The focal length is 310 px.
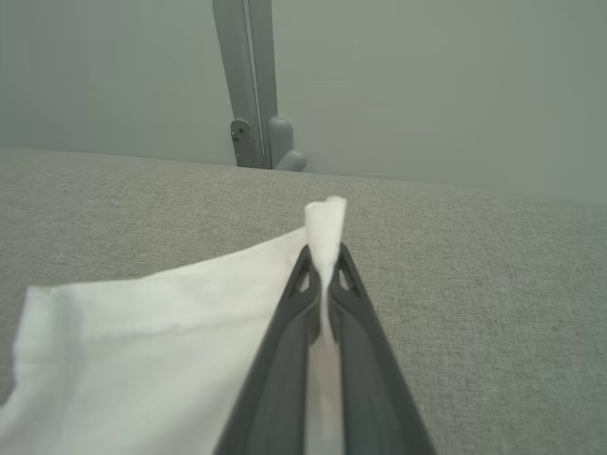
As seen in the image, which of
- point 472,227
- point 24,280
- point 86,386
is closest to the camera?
point 86,386

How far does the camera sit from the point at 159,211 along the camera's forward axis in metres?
0.20

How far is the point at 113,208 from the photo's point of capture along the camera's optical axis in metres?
0.21

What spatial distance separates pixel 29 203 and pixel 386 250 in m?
0.24

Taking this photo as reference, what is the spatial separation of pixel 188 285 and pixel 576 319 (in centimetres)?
21.3

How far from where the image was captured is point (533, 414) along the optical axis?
0.13 meters

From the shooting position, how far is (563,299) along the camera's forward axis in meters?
0.17

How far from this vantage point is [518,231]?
203 mm

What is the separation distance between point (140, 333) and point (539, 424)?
0.19 meters

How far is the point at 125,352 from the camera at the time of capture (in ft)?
0.48

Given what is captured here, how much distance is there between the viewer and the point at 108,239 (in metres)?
0.19

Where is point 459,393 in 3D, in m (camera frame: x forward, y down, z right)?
(0.139, 0.076, 0.072)

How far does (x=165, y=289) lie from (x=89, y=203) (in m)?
0.10

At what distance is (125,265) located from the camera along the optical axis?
0.18 meters

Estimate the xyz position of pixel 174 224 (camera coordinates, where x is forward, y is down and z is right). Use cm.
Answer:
(19.6, -0.2, -8.0)

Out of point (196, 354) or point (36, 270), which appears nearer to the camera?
point (196, 354)

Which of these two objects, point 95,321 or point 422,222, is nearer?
point 95,321

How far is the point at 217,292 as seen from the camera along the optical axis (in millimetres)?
164

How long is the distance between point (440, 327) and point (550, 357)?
2.22 inches

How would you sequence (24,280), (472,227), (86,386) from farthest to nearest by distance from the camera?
(472,227), (24,280), (86,386)

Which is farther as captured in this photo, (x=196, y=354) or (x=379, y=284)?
(x=379, y=284)

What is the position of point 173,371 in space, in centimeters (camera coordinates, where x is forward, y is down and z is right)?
(13.9, 6.4, -5.8)
